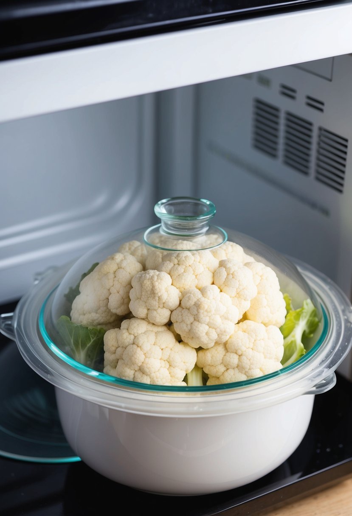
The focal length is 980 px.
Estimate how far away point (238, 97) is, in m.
0.950
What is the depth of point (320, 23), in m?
0.680
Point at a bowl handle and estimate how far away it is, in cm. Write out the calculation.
Position in the image: (323, 385)
Endpoints: (305, 394), (335, 377)
Size in the image = √((335 − 305)² + (394 − 377)²) = 34 px
Real size ≈ 2.5 cm
Distance = focal length × real size ÷ size in the image = 980 × 2.5 ÷ 34 = 72.1 cm
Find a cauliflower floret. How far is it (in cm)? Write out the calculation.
Position in the image: (147, 354)
Endpoints: (103, 343), (193, 365)
Size in the image = √((193 − 103)² + (365 − 343)²) = 93 px
Real size ≈ 6.5 cm
Distance = focal length × real size ÷ size in the image = 980 × 6.5 ÷ 93 = 68.5 cm
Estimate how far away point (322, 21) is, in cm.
68.0
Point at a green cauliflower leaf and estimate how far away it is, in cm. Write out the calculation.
Position in the image: (297, 329)
Endpoints: (288, 365), (305, 299)
Size in the image = √((305 − 288)² + (365 − 299)²) = 68 px
Real size ≈ 5.2 cm
Distance = focal length × real size ÷ size in the image = 980 × 5.2 ÷ 68 = 74.9 cm
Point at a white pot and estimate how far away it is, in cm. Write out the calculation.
Position in the image: (183, 444)
Endpoints: (69, 444), (297, 446)
Size in the image = √((297 − 69)² + (446 − 444)²) = 228 px
Real size ≈ 16.4 cm
Distance = focal length × real size ÷ size in the image = 980 × 16.4 ÷ 228 = 70.5 cm
